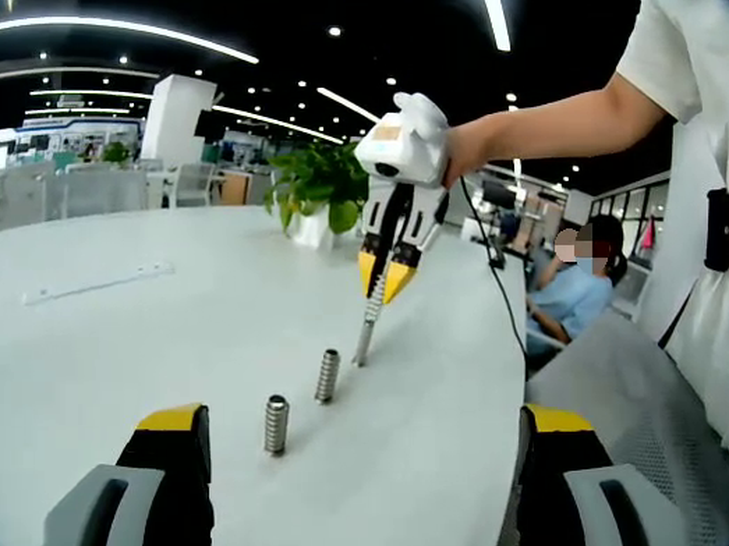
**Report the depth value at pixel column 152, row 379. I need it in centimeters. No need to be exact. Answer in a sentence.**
From the lens, pixel column 152, row 379 is about 21cm away.

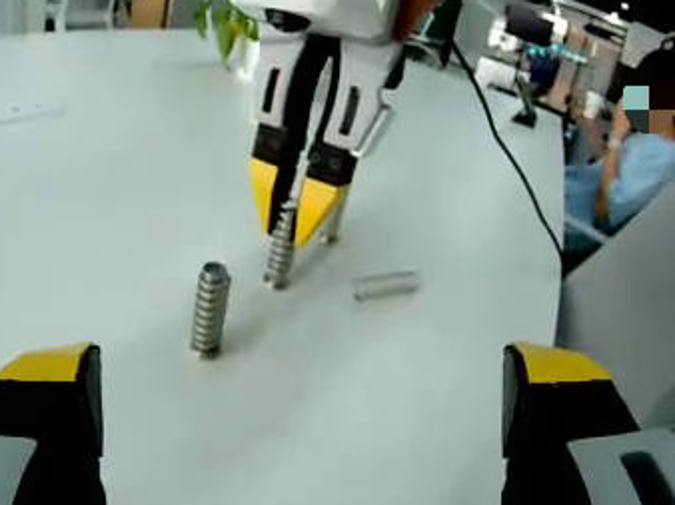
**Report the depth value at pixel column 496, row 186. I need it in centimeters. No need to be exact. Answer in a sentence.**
From the lens, pixel column 496, row 186 is about 58cm away.

